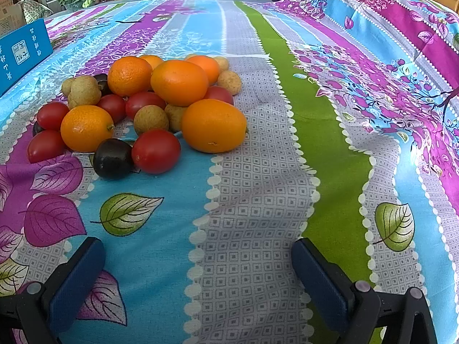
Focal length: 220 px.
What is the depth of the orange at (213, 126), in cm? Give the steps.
Actual size ≈ 4.1 cm
Edges: (181, 122), (246, 130)
Size in pixels = sqrt((246 - 181)^2 + (130 - 122)^2) = 65 px
Distance = focal length * actual size / size in pixels = 220 * 4.1 / 65 = 13.9 cm
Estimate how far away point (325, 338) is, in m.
0.067
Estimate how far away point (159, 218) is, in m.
0.112
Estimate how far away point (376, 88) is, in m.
0.228
